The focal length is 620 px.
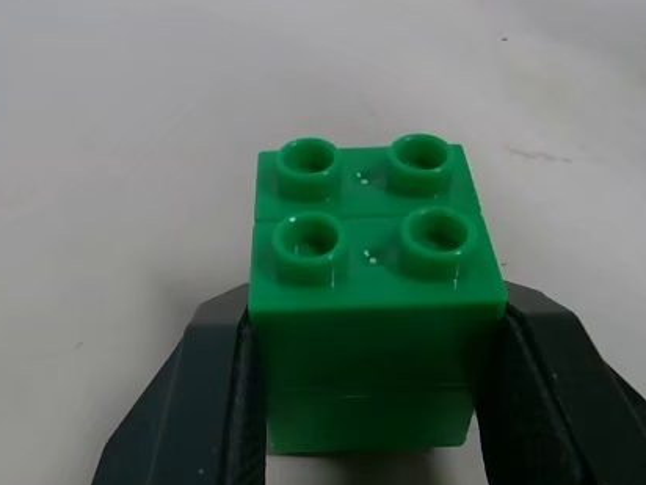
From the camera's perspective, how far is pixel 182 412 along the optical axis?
0.06m

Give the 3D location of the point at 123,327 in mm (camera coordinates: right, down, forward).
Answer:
(-38, 16, 117)

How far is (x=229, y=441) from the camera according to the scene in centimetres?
6.2

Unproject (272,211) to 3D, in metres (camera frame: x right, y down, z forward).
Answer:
(-0.007, -0.004, 0.089)

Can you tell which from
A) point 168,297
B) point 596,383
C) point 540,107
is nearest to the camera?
point 596,383

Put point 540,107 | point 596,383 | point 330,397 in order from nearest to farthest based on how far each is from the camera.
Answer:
point 596,383
point 330,397
point 540,107

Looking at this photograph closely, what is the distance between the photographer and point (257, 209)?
0.09 m

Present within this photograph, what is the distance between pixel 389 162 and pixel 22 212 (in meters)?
0.09

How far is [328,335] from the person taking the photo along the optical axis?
0.08 metres

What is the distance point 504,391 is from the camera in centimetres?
7.8

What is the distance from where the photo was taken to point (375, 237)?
84 millimetres

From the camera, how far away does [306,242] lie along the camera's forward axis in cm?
8.4

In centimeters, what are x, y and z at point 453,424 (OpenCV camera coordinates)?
(2.1, 2.9, 9.8)

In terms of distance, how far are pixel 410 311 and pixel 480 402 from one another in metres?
0.02

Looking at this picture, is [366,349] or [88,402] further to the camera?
[88,402]

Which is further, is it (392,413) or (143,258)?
(143,258)

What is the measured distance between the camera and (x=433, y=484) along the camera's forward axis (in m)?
0.09

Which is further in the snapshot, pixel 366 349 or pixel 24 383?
pixel 24 383

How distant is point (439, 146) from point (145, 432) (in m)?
0.06

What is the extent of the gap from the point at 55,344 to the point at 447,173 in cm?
7.8

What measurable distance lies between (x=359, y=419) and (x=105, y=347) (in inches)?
1.97

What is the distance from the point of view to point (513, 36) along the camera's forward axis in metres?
0.21
